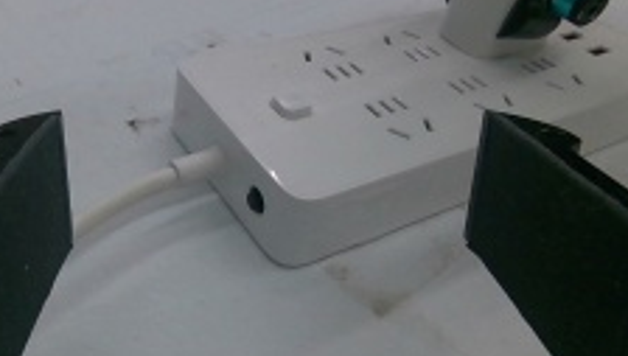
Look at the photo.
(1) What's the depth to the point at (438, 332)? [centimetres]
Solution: 19.0 cm
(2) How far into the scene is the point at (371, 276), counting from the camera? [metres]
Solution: 0.201 m
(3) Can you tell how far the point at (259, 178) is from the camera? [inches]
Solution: 7.4 in
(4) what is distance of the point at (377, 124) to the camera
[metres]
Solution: 0.214 m
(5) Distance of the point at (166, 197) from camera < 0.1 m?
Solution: nope
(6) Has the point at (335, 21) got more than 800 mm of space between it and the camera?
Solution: nope
